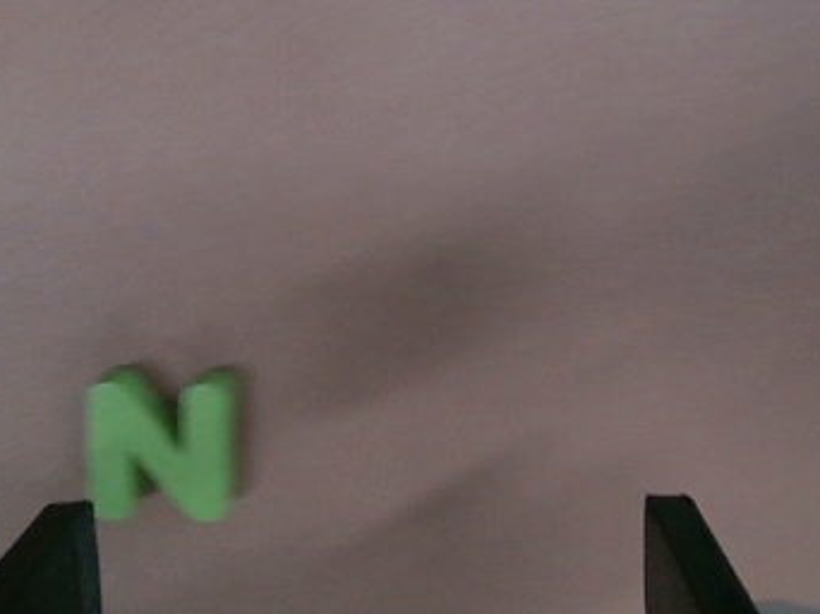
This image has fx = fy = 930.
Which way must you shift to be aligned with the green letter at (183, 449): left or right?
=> left
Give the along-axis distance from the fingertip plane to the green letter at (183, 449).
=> around 0.040m
